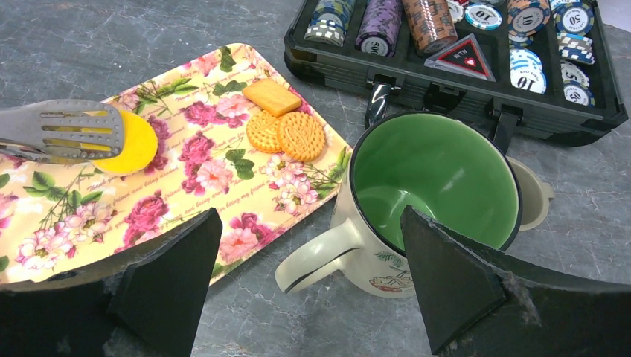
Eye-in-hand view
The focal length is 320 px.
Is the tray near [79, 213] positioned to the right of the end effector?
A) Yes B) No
B
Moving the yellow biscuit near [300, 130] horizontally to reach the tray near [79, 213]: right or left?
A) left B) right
A
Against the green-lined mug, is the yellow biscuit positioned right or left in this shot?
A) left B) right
A
